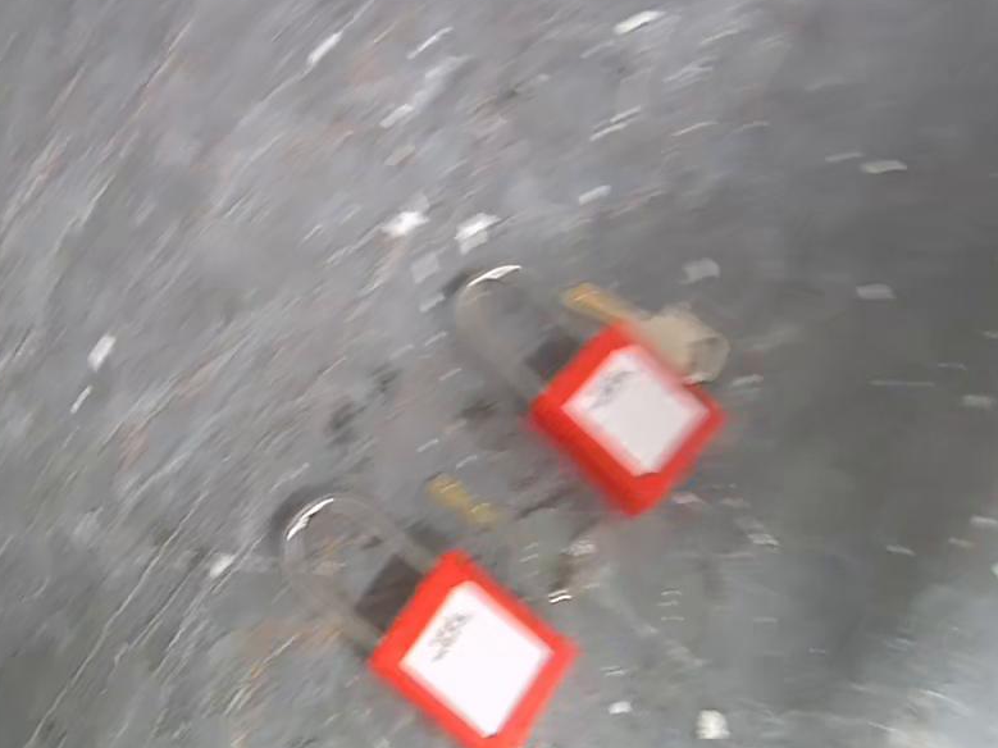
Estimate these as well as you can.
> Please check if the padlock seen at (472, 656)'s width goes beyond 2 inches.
No.
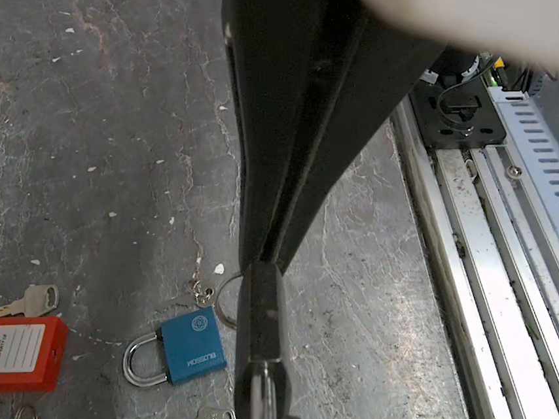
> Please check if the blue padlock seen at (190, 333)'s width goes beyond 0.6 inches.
Yes.
